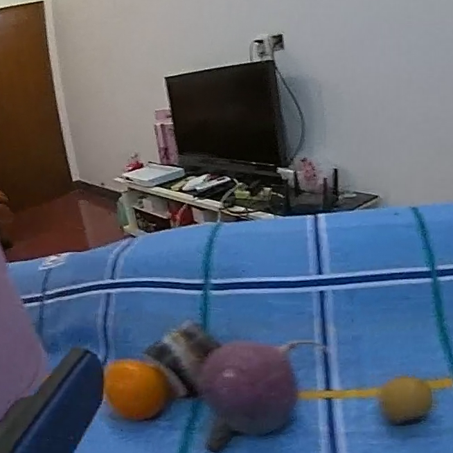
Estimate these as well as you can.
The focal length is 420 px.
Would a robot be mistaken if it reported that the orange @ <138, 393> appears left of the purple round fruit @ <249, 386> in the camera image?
No
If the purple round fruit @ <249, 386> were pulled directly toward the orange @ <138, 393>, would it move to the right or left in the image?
Left
